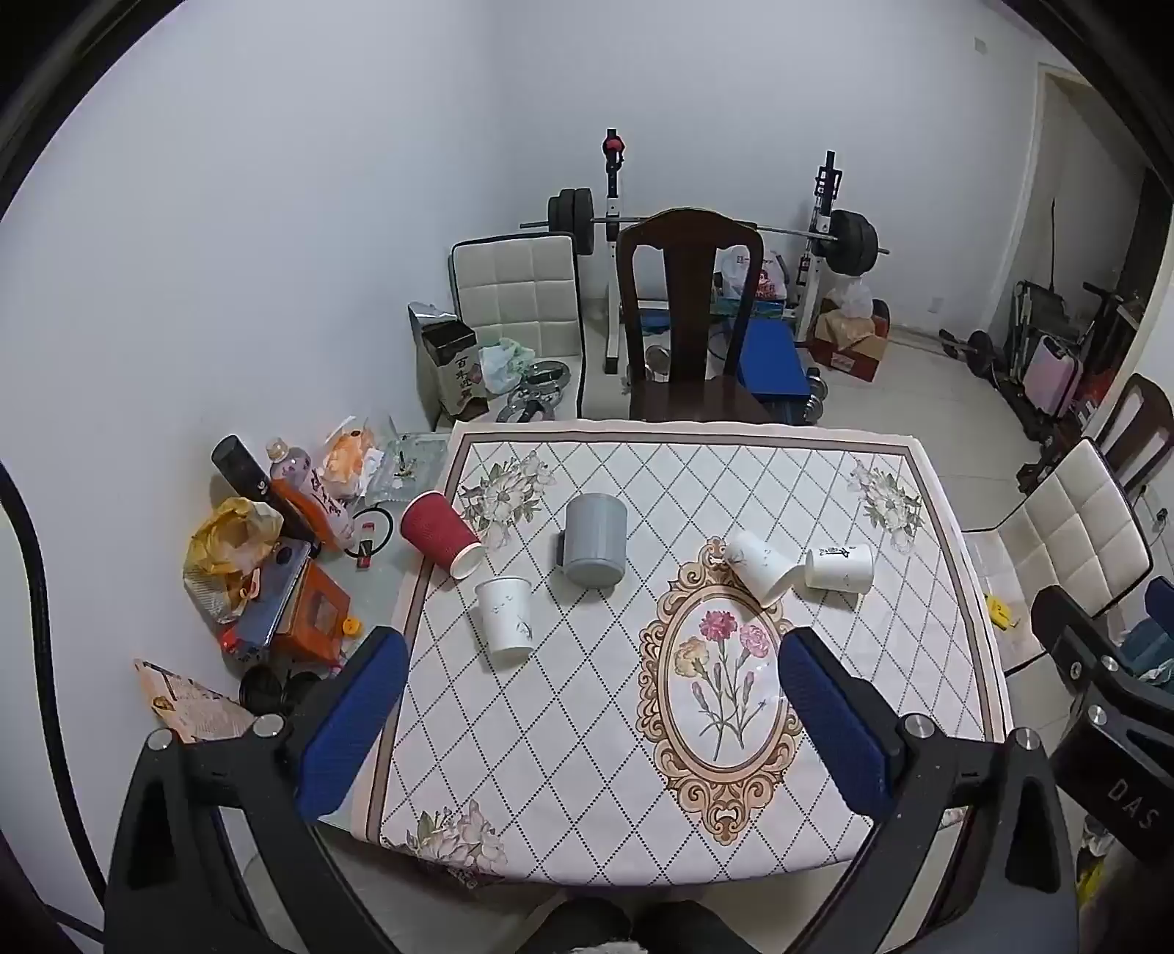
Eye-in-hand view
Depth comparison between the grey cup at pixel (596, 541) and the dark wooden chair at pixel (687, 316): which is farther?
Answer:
The dark wooden chair.
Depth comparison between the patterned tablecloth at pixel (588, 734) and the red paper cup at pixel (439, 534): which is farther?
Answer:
The red paper cup.
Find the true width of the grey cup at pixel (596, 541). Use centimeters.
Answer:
About 8.0 centimeters.
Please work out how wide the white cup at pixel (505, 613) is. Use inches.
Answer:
About 2.3 inches.
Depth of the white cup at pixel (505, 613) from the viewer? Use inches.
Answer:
About 20.5 inches.
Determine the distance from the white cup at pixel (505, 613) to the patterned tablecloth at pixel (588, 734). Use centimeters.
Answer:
About 17.7 centimeters.
